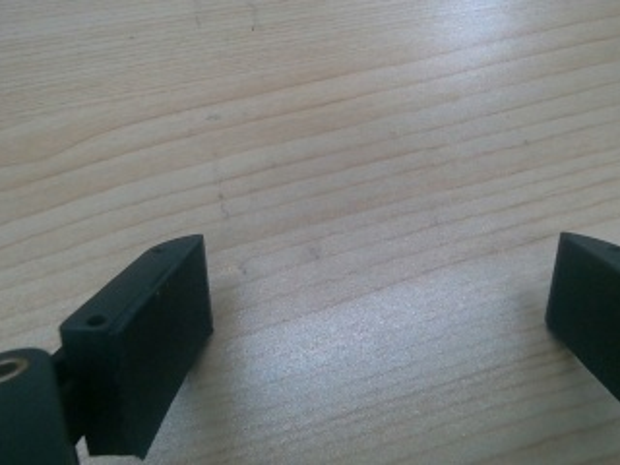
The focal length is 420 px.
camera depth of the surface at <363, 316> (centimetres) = 10.9
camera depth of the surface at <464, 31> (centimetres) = 15.2
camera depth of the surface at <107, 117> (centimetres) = 14.0
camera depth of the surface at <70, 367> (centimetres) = 6.2
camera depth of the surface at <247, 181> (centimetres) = 12.7
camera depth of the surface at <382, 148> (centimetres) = 13.1
